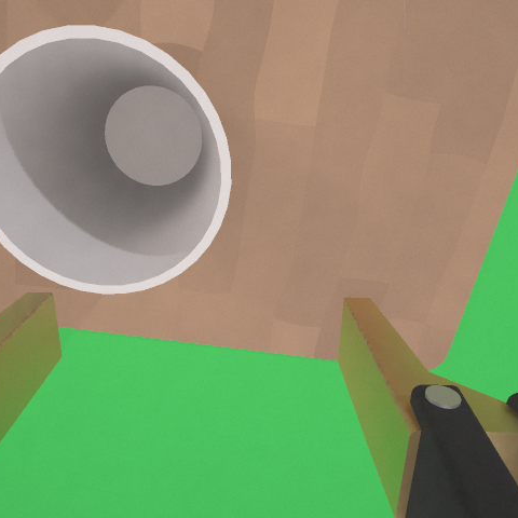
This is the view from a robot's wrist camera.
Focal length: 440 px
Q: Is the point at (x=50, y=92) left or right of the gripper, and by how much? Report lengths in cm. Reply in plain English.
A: From here, 5.6 centimeters left.
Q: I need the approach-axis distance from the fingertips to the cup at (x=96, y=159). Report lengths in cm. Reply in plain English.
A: Close to 12.0 centimeters.
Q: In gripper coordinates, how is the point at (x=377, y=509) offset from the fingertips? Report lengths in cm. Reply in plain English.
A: Estimate: 10.9 centimeters right, 23.5 centimeters down and 15.5 centimeters forward.
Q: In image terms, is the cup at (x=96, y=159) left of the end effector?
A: yes
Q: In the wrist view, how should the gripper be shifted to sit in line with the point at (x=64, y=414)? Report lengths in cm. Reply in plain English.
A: Move the gripper 10.7 centimeters left and 14.4 centimeters down.
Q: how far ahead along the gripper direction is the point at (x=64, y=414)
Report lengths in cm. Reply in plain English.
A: Close to 14.6 centimeters.
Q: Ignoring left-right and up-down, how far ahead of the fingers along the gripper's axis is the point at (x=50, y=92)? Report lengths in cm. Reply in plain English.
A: 7.0 centimeters forward.
